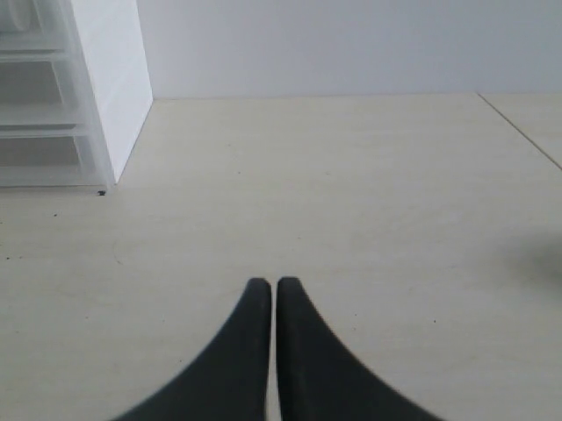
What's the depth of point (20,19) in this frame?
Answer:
37.4 cm
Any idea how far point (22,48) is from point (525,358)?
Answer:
47.3 cm
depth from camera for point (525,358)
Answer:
30.3 cm
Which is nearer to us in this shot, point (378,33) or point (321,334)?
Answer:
point (321,334)
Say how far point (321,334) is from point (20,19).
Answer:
40.9 cm
